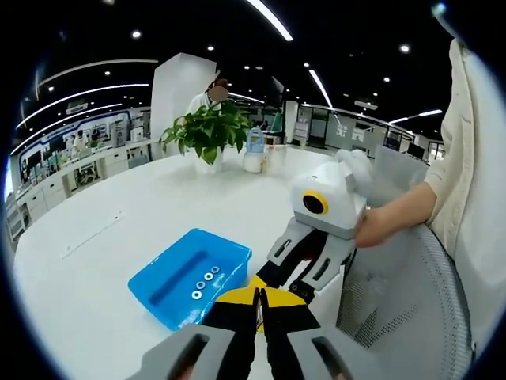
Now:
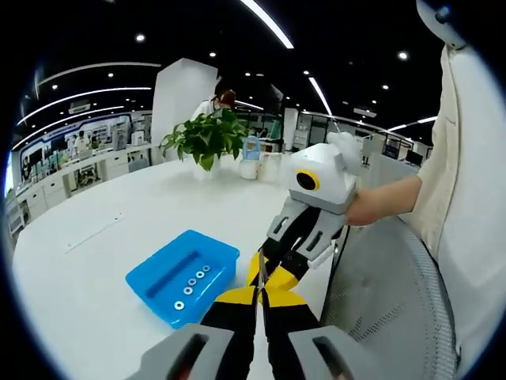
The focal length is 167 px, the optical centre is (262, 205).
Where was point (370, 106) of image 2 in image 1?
[371, 98]
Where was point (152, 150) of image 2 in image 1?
[151, 145]
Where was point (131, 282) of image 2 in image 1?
[134, 288]
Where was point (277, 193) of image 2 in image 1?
[283, 187]
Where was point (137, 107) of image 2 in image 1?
[135, 104]
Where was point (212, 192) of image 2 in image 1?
[216, 187]
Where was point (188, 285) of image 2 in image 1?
[196, 289]
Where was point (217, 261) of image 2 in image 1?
[227, 261]
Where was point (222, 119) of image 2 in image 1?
[223, 111]
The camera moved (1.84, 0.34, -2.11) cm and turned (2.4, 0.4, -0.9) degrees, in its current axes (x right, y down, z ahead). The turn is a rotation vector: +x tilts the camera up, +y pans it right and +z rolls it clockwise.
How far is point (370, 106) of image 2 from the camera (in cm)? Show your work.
Same point in image 1: (371, 98)
Lens distortion: too large to triangulate
Depth by eye ~ 325.6 cm
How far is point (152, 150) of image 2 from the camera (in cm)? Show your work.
Same point in image 1: (151, 145)
Lens distortion: too large to triangulate
Depth by eye ~ 278.4 cm
